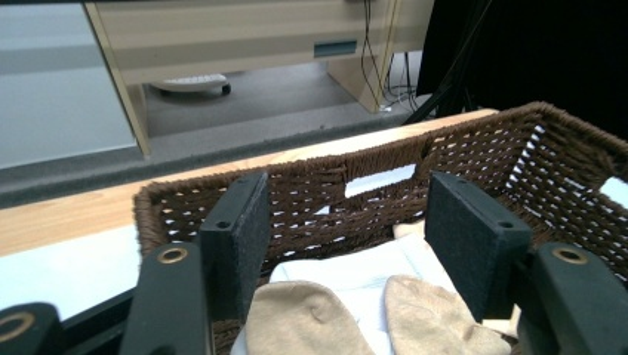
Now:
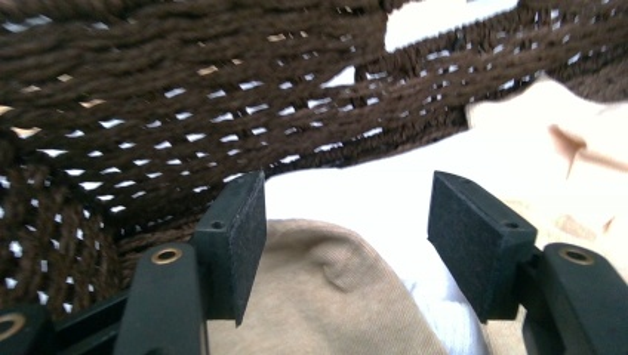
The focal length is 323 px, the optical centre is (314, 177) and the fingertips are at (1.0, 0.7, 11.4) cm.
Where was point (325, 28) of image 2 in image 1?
[316, 189]
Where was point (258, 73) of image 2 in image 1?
[283, 208]
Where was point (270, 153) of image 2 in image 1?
[280, 248]
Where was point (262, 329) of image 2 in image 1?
[278, 344]
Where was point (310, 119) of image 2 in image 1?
[305, 230]
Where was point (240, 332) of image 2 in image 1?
[266, 346]
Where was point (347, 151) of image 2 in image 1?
[323, 250]
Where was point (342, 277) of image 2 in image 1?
[322, 314]
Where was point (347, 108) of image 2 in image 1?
[325, 226]
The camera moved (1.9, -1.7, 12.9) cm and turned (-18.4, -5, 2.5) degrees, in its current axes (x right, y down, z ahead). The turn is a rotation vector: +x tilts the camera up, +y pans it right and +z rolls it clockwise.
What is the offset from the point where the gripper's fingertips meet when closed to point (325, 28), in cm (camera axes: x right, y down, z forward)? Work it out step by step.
In image 1: (316, 189)
Lens distortion: small
Corrected for the turn = (316, 189) rotated by (18.4, 5, -2.5) degrees = (343, 82)
Parallax in y = 82 − 28 = 54 px
Pixels from centre = 82 − 177 = -95 px
Depth = (focal length × move down − pixels from centre × move ahead) ÷ parallax = (323 × (-1.7) − (-95) × 12.9) ÷ 54 = (-549.1 − (-1225.5)) ÷ 54 = 676.4 ÷ 54 = 12.5 cm
Right of the camera = (x − centre x) × depth ÷ focal length = (325 − 314) × 12.5 ÷ 323 = 0.4 cm
Down from the camera = (y − centre y) × depth ÷ focal length = (28 − 177) × 12.5 ÷ 323 = -5.8 cm
From the fingertips = (right, down, depth) − fingertips = (0.4, -5.8, 12.5) − (1.0, 0.7, 11.4) = (-0.6, -6.5, 1.1) cm
Would the fingertips close on that exact spot? no
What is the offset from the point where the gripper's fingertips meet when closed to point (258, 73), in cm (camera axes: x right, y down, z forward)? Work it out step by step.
In image 1: (283, 208)
Lens distortion: small
Corrected for the turn = (283, 208) rotated by (18.4, 5, -2.5) degrees = (310, 104)
Parallax in x = 310 − 258 = 52 px
Pixels from centre = 310 − 314 = -4 px
Depth = (focal length × move right − pixels from centre × move ahead) ÷ parallax = (323 × 1.9 − (-4) × 12.9) ÷ 52 = (613.7 − (-51.6)) ÷ 52 = 665.3 ÷ 52 = 12.8 cm
Right of the camera = (x − centre x) × depth ÷ focal length = (258 − 314) × 12.8 ÷ 323 = -2.2 cm
Down from the camera = (y − centre y) × depth ÷ focal length = (73 − 177) × 12.8 ÷ 323 = -4.1 cm
From the fingertips = (right, down, depth) − fingertips = (-2.2, -4.1, 12.8) − (1.0, 0.7, 11.4) = (-3.2, -4.8, 1.4) cm
Would the fingertips close on that exact spot? no
